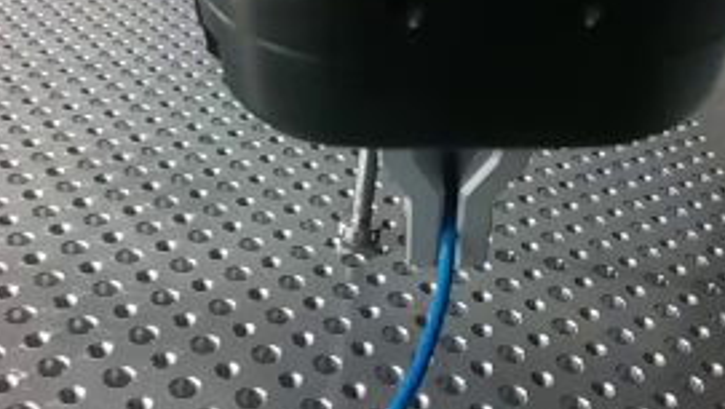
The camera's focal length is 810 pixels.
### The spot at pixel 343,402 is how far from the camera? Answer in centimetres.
Around 24.6 cm.

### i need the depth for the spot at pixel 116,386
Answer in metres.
0.246 m from the camera.

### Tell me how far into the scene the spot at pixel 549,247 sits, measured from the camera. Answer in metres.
Close to 0.333 m.

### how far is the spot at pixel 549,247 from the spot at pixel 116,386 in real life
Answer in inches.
Looks like 7.0 in.

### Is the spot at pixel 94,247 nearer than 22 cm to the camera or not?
no

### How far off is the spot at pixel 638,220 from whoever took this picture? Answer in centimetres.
I'd estimate 36.1 cm.

